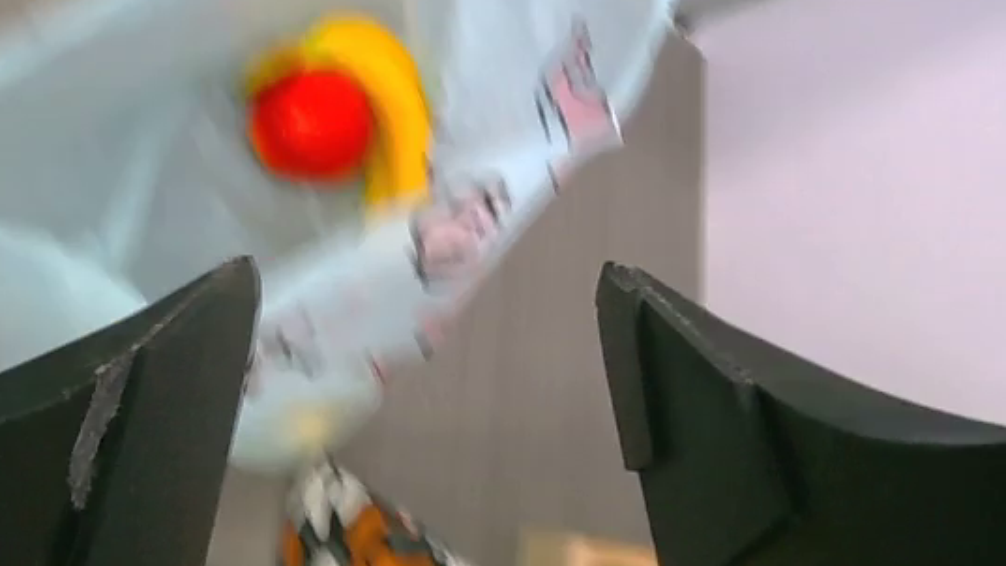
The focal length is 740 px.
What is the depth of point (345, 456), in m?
0.47
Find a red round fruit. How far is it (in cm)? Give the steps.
Position in the image: (310, 122)
Edge pixels: (310, 70), (310, 182)
Size in pixels = 182 − 70 = 112 px
Real size ≈ 7.1 cm
Distance = focal length × real size ÷ size in pixels = 740 × 7.1 ÷ 112 = 46.9 cm
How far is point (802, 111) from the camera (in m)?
0.77
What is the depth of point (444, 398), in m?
0.53
